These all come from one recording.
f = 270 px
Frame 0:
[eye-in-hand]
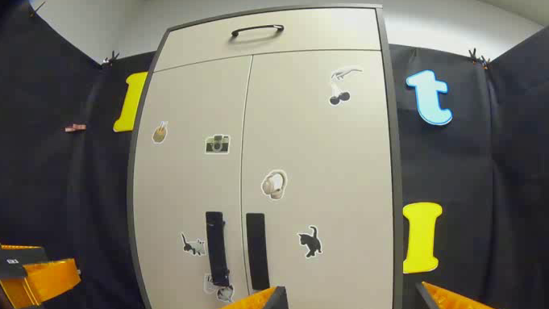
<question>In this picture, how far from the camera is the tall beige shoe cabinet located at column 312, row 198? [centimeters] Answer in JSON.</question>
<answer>{"estimate_cm": 40.6}</answer>
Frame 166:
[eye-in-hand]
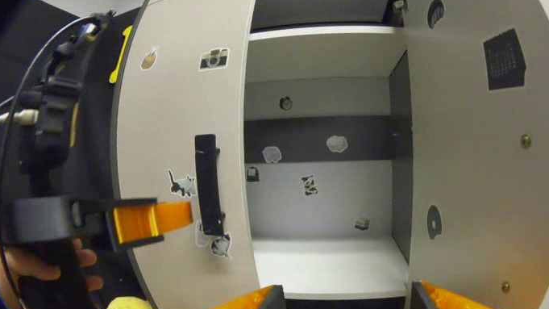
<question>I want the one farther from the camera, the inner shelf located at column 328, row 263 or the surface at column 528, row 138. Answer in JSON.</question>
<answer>{"estimate": "inner shelf located at column 328, row 263"}</answer>
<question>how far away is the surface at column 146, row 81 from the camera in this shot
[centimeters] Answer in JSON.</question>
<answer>{"estimate_cm": 40.0}</answer>
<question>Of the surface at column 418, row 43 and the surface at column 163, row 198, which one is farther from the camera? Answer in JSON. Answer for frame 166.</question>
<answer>{"estimate": "surface at column 163, row 198"}</answer>
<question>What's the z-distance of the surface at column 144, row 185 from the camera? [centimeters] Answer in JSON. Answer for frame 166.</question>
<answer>{"estimate_cm": 39.6}</answer>
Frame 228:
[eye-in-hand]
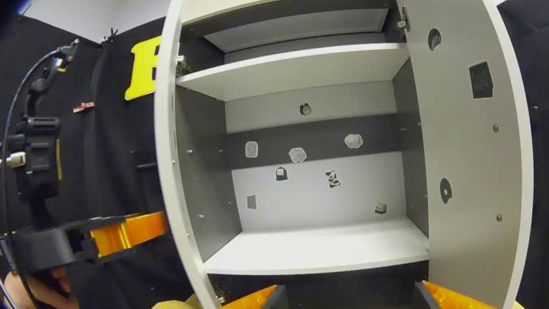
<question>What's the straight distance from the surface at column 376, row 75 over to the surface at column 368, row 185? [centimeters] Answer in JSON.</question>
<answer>{"estimate_cm": 35.4}</answer>
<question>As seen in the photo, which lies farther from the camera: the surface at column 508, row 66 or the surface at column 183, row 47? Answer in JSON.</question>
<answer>{"estimate": "surface at column 183, row 47"}</answer>
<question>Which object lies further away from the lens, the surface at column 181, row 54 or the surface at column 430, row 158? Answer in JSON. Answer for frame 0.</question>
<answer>{"estimate": "surface at column 430, row 158"}</answer>
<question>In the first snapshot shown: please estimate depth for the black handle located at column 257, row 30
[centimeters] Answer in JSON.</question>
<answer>{"estimate_cm": 53.3}</answer>
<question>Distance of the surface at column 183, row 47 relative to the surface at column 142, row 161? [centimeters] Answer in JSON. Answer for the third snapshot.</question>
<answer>{"estimate_cm": 78.4}</answer>
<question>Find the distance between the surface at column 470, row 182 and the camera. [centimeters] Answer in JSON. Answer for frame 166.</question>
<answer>{"estimate_cm": 14.7}</answer>
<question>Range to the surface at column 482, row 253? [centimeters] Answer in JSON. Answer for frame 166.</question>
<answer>{"estimate_cm": 11.7}</answer>
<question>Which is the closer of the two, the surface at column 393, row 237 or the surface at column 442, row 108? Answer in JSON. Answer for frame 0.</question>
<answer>{"estimate": "surface at column 393, row 237"}</answer>
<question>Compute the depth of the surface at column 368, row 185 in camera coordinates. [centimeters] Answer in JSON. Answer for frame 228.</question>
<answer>{"estimate_cm": 68.8}</answer>
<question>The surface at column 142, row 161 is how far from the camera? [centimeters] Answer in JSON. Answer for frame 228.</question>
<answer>{"estimate_cm": 113.1}</answer>
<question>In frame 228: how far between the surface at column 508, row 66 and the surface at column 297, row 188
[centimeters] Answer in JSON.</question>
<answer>{"estimate_cm": 65.5}</answer>
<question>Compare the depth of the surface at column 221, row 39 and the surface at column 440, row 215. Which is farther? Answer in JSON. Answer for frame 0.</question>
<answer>{"estimate": "surface at column 440, row 215"}</answer>
